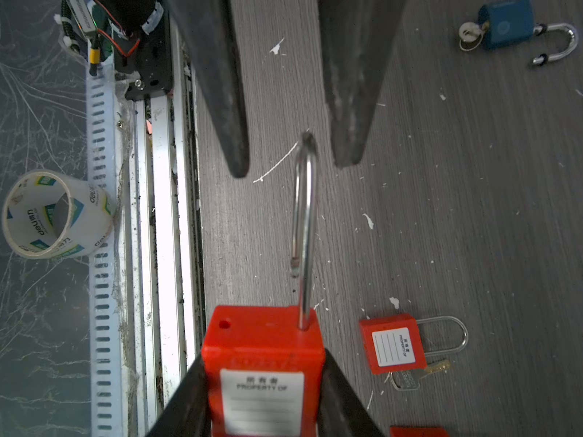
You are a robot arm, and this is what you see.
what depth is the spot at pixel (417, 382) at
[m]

0.235 meters

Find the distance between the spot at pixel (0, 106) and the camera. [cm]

28.9 centimeters

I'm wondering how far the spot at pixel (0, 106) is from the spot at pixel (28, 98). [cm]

4.8 centimeters

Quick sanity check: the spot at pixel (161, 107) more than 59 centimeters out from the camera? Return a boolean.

false

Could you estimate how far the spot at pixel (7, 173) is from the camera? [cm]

27.9 centimeters

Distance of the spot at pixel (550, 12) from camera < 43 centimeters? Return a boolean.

true

